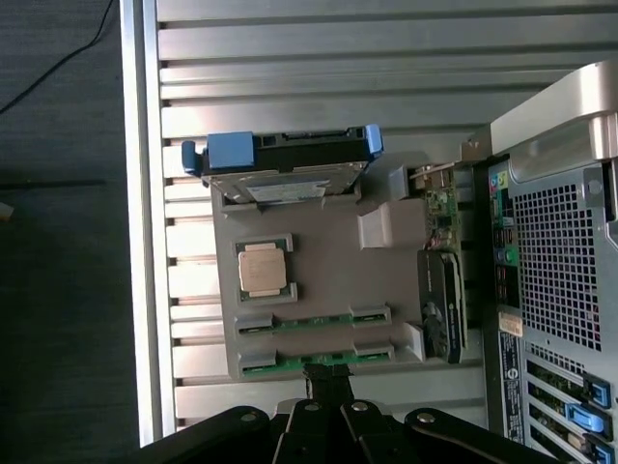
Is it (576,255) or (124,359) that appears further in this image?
(124,359)

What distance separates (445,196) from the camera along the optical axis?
31.2 cm

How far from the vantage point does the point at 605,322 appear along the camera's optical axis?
0.235 metres

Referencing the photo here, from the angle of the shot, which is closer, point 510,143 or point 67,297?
point 510,143

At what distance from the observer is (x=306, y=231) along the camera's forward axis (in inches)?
14.79

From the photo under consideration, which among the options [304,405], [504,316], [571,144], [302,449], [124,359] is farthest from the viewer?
[124,359]

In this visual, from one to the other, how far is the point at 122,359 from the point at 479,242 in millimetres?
1209

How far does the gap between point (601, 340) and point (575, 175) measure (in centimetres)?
10.9

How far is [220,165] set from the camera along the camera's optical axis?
22.2 centimetres

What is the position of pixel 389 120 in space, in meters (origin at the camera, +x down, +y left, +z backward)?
(-0.119, -0.083, -0.388)

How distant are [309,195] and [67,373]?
1.279 meters

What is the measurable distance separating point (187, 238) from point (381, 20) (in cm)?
30.0

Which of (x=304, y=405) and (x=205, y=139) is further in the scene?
(x=205, y=139)

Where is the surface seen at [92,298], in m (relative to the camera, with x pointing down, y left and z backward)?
(0.201, 0.705, -1.232)

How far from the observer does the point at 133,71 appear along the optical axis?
0.382 metres

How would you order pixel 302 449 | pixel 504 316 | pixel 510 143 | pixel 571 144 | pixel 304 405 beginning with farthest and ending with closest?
pixel 504 316 → pixel 510 143 → pixel 571 144 → pixel 304 405 → pixel 302 449

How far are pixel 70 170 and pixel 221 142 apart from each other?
1282 mm

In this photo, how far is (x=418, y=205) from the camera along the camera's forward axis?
24.0 cm

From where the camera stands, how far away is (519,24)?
392mm

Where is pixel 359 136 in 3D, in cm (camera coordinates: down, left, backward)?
(-6.0, -3.1, -23.0)

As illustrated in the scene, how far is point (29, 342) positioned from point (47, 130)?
706 millimetres

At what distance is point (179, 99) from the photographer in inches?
15.24

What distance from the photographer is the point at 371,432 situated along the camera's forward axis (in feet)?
0.304
